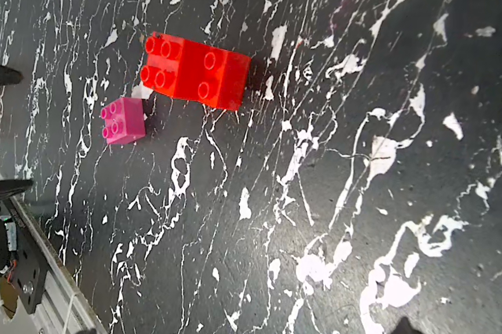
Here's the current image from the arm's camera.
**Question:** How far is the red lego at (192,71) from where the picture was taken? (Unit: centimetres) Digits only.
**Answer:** 22.3

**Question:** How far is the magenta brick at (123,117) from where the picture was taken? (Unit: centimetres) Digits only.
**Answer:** 32.4

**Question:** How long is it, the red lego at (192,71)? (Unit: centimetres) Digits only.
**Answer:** 6.0

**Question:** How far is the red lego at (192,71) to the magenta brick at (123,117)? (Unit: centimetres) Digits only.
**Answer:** 12.6

